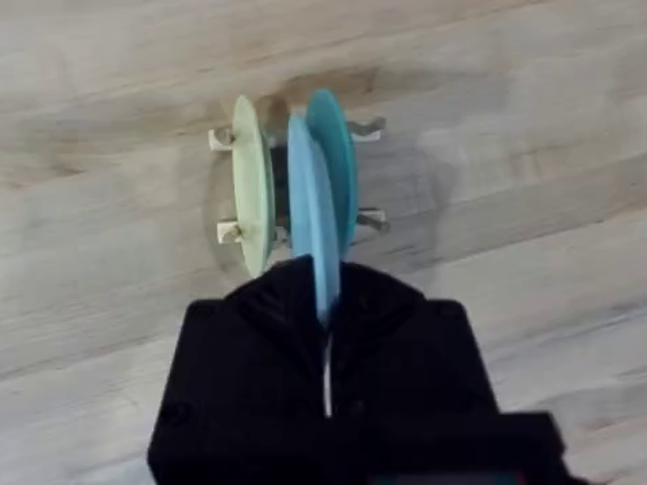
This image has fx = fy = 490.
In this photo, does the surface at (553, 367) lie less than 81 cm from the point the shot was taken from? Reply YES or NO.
YES

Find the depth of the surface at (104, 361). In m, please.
around 0.38 m

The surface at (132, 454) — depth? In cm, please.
around 39 cm

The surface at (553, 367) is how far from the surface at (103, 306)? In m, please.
around 0.37 m

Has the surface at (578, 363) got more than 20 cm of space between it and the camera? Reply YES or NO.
YES

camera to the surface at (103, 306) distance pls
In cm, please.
around 38 cm

